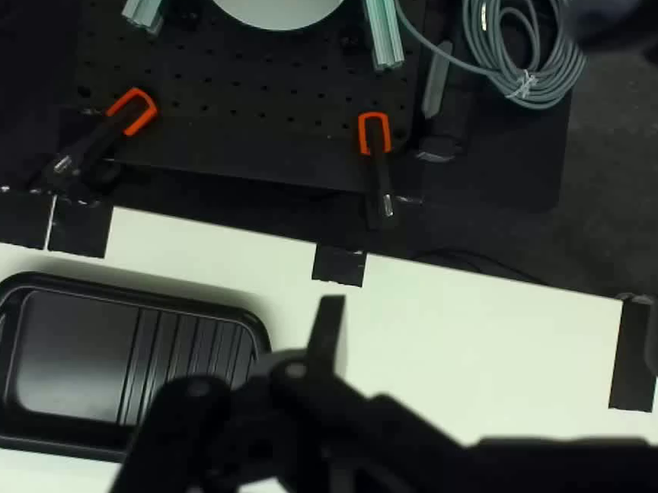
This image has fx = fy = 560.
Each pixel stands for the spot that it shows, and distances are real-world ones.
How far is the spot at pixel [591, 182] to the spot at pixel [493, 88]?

Approx. 97.6 centimetres

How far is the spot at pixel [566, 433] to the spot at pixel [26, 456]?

Approx. 52.0 centimetres

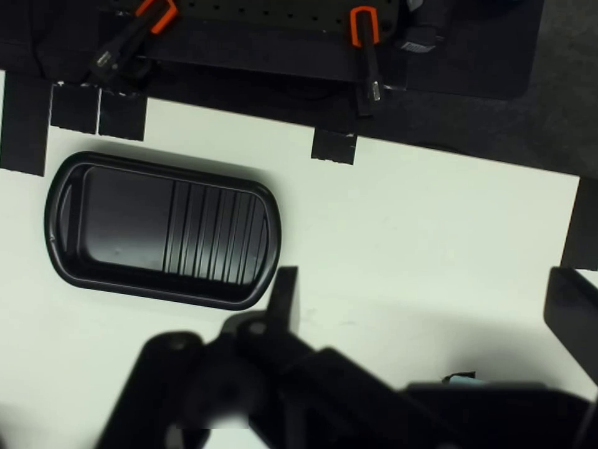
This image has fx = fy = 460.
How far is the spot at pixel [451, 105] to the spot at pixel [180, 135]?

Approx. 98.4 centimetres

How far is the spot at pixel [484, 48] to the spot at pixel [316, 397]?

Approx. 51.1 centimetres

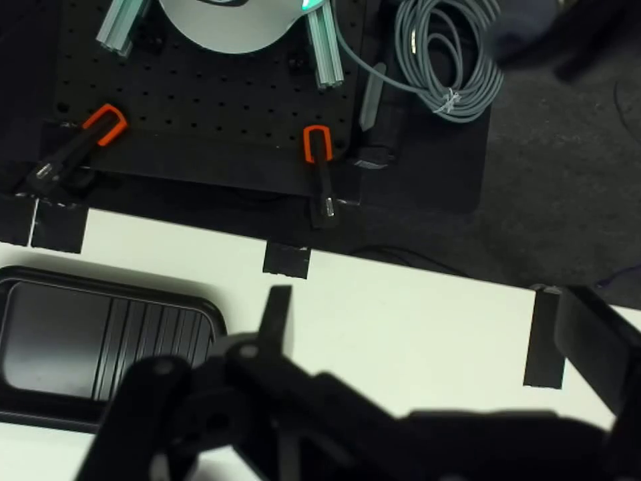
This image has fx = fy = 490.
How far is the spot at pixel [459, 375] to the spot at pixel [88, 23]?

Approx. 55.6 centimetres

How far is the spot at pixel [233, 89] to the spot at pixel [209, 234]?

Approx. 15.7 centimetres

